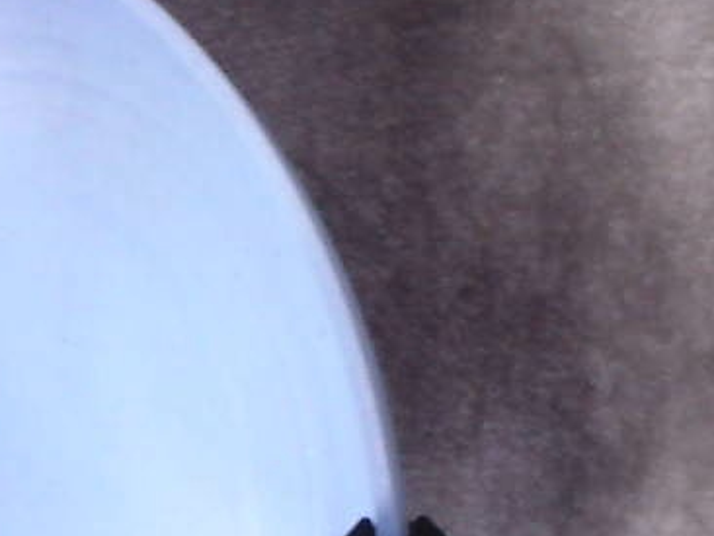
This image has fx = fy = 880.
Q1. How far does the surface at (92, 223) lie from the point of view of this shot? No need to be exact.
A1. Around 16cm.

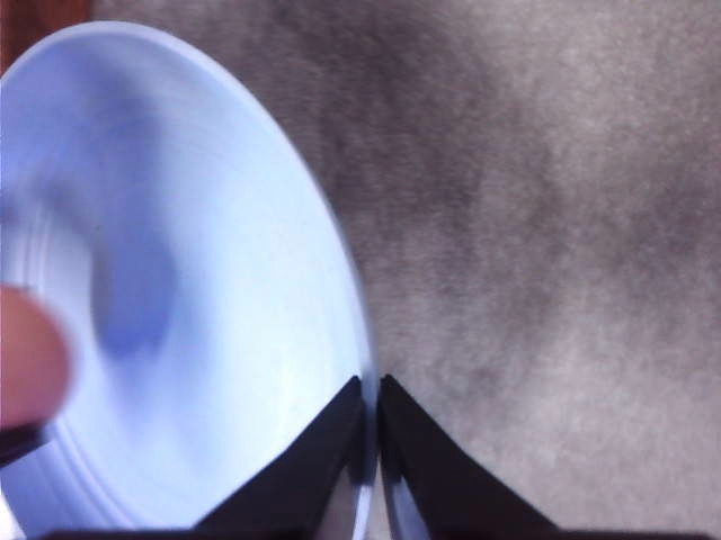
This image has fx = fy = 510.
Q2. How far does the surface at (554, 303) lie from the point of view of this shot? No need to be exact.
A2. Around 16cm.

